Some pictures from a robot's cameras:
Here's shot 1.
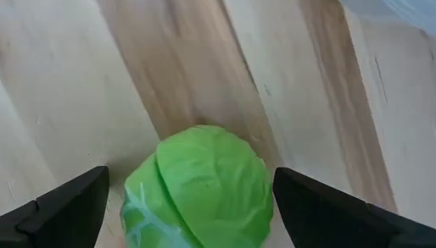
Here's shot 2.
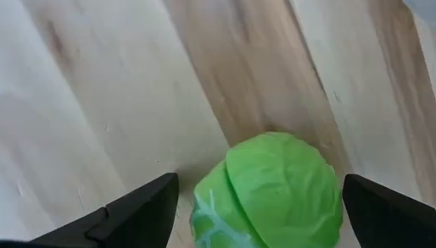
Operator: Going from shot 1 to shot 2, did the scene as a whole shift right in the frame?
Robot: yes
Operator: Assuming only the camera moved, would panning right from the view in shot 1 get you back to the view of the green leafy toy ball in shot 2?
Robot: no
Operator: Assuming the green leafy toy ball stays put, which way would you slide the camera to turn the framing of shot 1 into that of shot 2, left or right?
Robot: left
